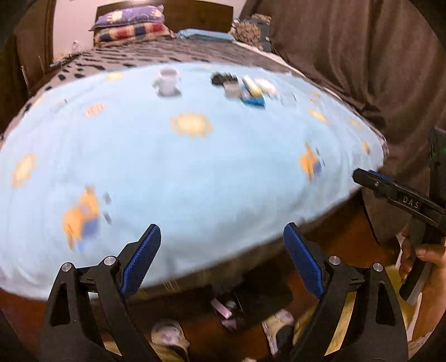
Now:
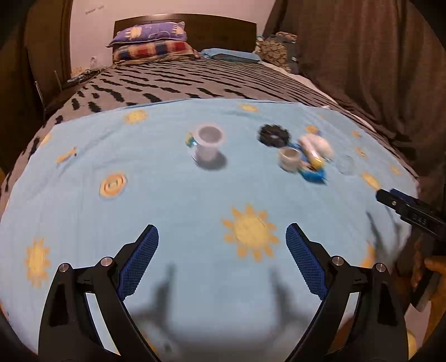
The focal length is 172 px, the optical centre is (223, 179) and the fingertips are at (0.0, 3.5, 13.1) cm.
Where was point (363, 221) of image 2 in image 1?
[302, 133]
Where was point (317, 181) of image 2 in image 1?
[257, 106]
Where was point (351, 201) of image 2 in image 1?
[290, 120]
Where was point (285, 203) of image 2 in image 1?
[223, 113]
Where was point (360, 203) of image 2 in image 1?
[299, 122]
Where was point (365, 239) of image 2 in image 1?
[304, 144]
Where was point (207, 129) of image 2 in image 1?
[166, 71]
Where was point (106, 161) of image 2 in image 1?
[90, 101]
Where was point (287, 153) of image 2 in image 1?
[231, 87]
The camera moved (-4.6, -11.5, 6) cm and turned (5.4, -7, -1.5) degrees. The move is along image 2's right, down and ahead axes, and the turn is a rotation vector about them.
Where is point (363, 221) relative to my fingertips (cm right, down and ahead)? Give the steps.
In image 1: (302, 133)
Lens distortion: too large to triangulate
Depth by eye ≈ 19.3 cm
Right of the camera ≈ 21.6 cm
Down from the camera ≈ 6.5 cm
Offset = (right, down, depth) − fingertips = (21.6, 6.5, 19.3) − (0.0, 3.5, 13.1) = (21.6, 3.0, 6.2) cm
Is that point where the fingertips would close? no
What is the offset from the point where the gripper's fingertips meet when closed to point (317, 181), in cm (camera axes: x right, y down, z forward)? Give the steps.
In image 1: (257, 106)
Lens distortion: too large to triangulate
Depth by eye ≈ 25.2 cm
Right of the camera ≈ 15.5 cm
Down from the camera ≈ 0.3 cm
Offset = (right, down, depth) − fingertips = (15.5, 0.3, 25.2) − (0.0, 3.5, 13.1) = (15.5, -3.2, 12.1) cm
Is that point where the fingertips would close? no
